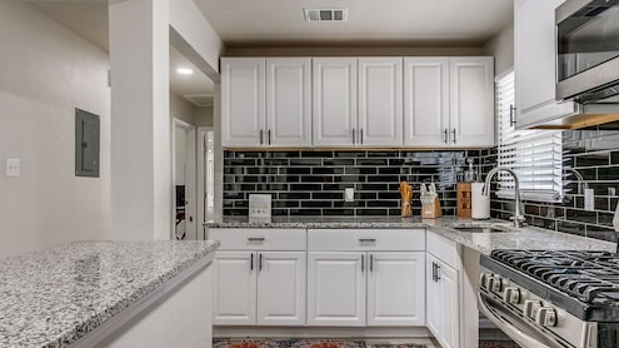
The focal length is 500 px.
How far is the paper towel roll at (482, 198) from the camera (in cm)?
381.2
